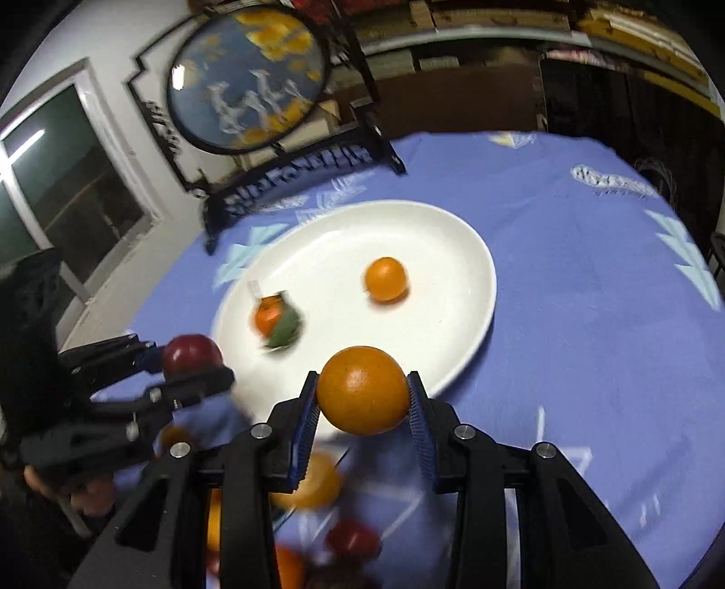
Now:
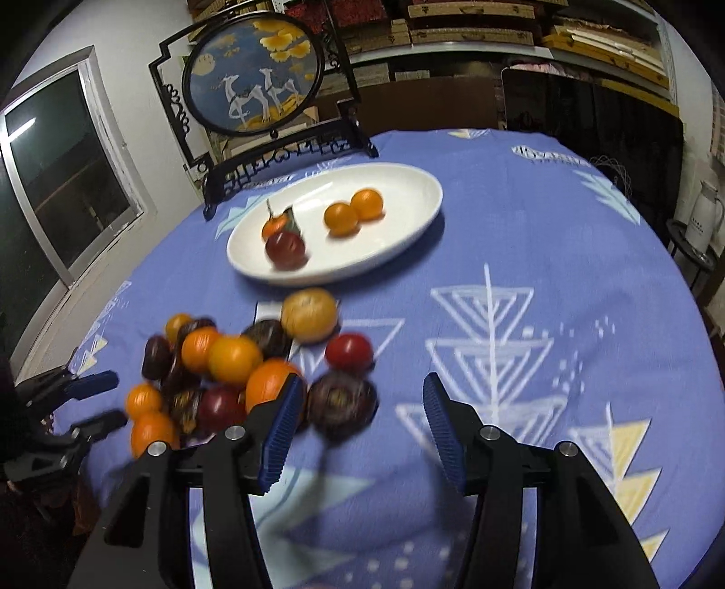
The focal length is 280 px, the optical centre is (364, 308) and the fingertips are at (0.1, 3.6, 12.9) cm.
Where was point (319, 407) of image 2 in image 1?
out of view
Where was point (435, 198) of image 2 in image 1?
[485, 277]
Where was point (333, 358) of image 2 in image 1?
[335, 546]
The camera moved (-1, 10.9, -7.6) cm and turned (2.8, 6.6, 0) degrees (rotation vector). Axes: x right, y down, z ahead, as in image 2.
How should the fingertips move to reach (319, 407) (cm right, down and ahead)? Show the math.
Same point in image 1: out of view, so can't triangulate
Depth ≈ 15.3 cm
Right of the camera ≈ -2.6 cm
Down from the camera ≈ 5.7 cm
From the fingertips = (right, down, depth) - fingertips = (-2.6, 5.7, 15.3) - (0.1, 3.6, 12.9) = (-2.7, 2.1, 2.4) cm
If I closed now, would that point be between the fingertips? no
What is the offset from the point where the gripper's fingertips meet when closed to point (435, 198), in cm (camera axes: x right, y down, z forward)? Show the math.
Same point in image 1: (485, 277)
Lens distortion: too large to triangulate
Depth ≈ 27.2 cm
Right of the camera ≈ 7.5 cm
Down from the camera ≈ -11.7 cm
From the fingertips = (right, down, depth) - fingertips = (7.5, -11.7, 27.2) - (0.1, 3.6, 12.9) = (7.4, -15.3, 14.3) cm
If I closed now, would that point be between the fingertips? no
